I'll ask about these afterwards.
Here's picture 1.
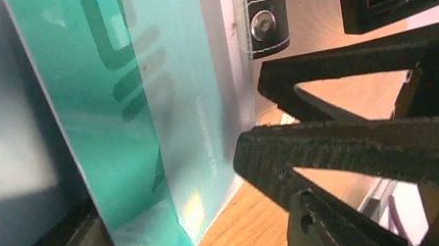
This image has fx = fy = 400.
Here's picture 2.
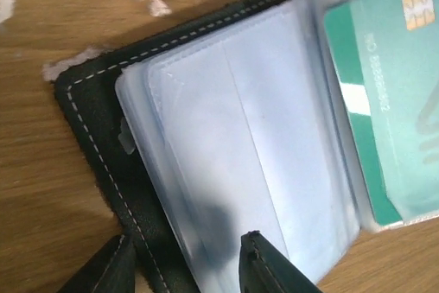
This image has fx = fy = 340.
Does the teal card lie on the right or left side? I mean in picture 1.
Left.

